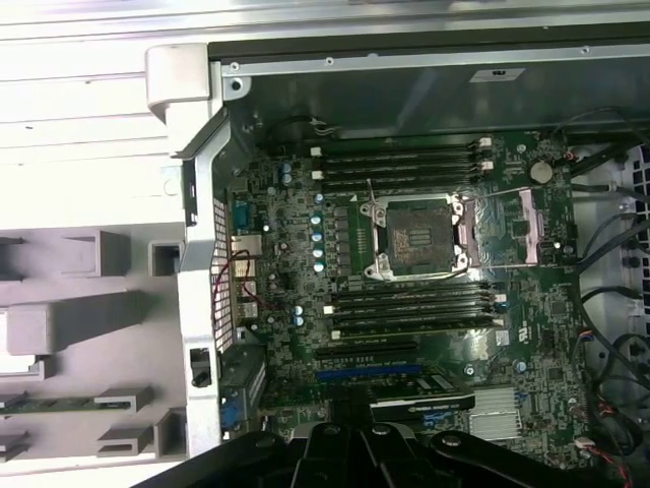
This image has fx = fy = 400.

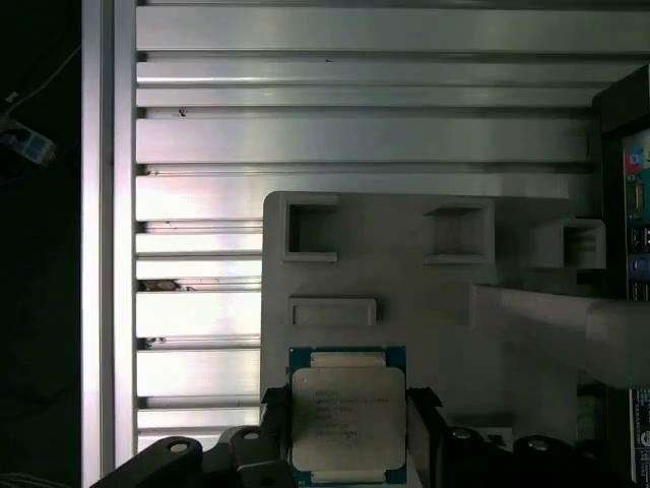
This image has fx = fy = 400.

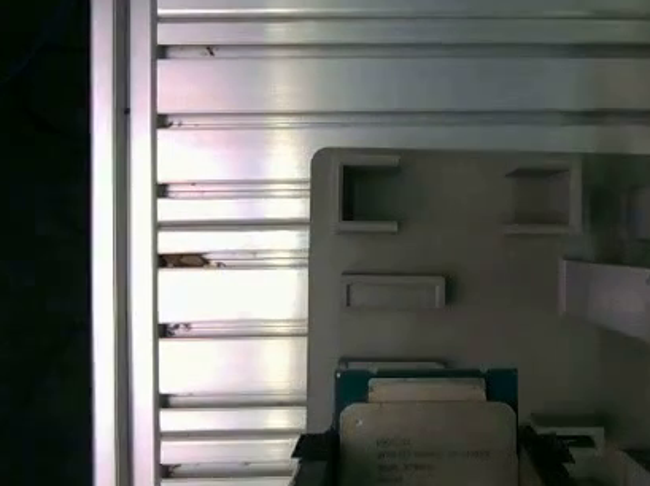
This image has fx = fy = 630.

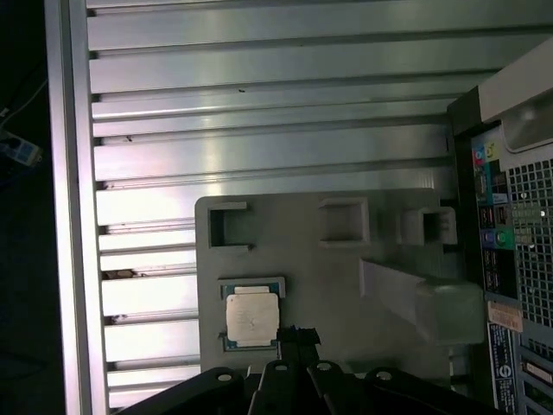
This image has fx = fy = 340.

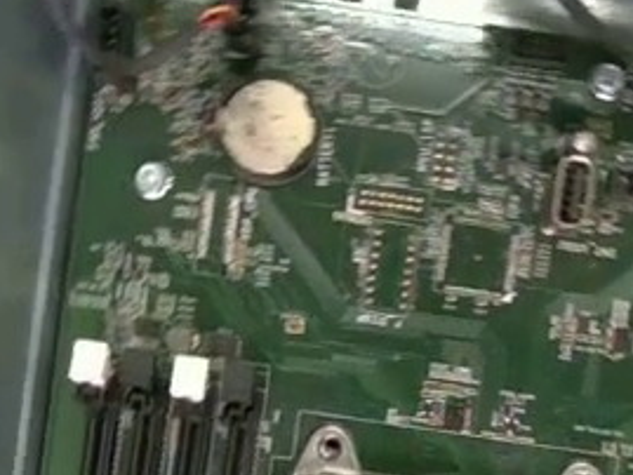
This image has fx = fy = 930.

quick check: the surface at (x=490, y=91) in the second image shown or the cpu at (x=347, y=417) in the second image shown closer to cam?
the cpu at (x=347, y=417) in the second image shown
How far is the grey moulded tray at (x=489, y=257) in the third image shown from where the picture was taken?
34.8 cm
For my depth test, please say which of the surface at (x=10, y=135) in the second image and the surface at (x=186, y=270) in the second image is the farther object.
the surface at (x=10, y=135) in the second image
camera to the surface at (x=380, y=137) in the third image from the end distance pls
35.8 cm
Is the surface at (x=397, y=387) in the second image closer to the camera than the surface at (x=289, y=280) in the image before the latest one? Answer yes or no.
yes
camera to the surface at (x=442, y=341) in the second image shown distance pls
27.3 cm
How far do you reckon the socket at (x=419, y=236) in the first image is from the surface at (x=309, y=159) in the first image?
11.9 cm
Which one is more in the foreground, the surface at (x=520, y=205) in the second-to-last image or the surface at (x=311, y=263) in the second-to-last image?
the surface at (x=520, y=205) in the second-to-last image
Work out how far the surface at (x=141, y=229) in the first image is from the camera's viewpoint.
36.8 cm
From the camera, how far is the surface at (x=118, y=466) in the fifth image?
20.4 cm
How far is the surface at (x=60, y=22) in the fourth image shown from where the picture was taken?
30.4 cm
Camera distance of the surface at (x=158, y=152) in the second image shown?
27.6 cm
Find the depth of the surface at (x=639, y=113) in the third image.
34.8 cm
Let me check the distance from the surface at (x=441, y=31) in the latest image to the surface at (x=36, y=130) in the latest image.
8.8 cm
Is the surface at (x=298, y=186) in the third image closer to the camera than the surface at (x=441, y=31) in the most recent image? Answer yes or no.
no
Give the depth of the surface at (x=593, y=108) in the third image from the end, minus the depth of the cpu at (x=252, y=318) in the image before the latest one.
6.8 cm
